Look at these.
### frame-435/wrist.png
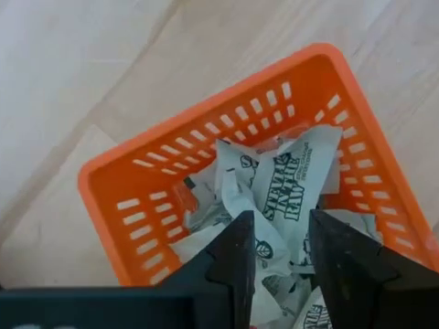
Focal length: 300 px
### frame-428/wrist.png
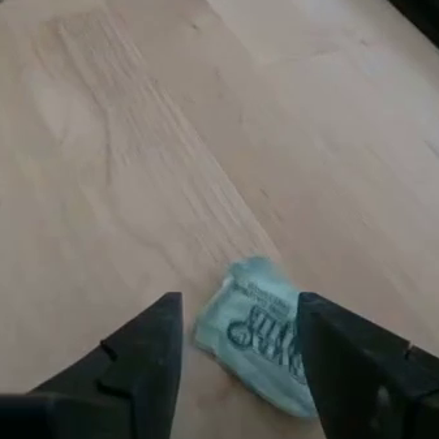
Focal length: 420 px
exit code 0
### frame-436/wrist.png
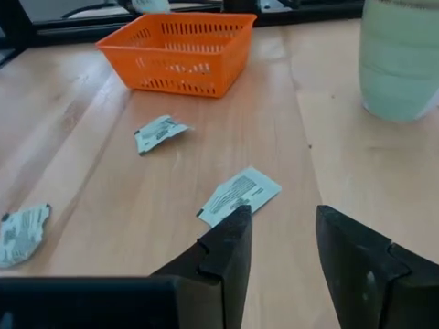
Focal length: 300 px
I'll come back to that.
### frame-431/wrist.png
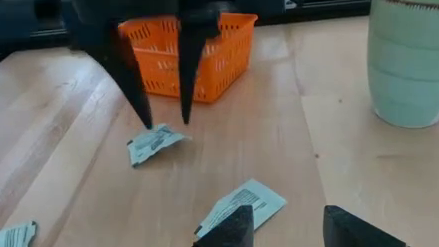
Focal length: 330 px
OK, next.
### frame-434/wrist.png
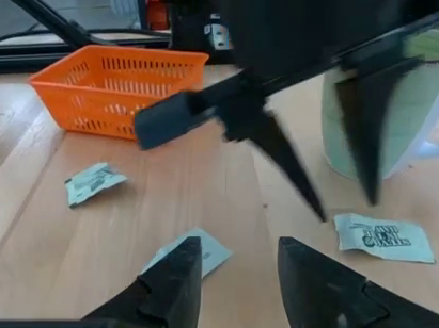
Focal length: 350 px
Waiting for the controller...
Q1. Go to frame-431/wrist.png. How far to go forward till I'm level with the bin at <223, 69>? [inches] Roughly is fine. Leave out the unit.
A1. 9

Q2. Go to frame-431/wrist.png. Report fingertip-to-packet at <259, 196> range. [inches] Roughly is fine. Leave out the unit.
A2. 5

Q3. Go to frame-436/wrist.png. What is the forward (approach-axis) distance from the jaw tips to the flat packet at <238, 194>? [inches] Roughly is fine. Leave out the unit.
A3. 4

